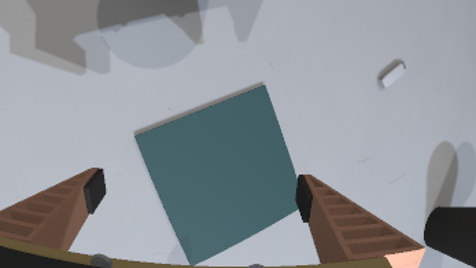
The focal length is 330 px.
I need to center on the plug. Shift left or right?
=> right
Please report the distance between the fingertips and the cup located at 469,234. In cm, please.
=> 28.8 cm
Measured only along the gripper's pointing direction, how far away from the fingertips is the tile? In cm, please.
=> 8.6 cm
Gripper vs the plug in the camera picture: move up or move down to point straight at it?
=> up
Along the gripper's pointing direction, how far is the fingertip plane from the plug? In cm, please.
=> 16.3 cm
